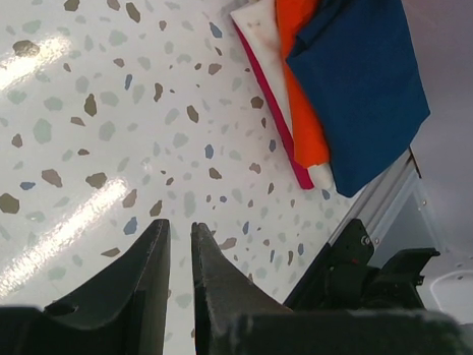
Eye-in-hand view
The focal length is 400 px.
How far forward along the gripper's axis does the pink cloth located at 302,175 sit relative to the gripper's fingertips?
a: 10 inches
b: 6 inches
a
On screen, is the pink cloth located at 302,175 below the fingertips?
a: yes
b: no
b
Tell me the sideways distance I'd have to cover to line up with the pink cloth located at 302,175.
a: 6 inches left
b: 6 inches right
b
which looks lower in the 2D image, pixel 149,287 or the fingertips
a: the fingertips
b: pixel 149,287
b
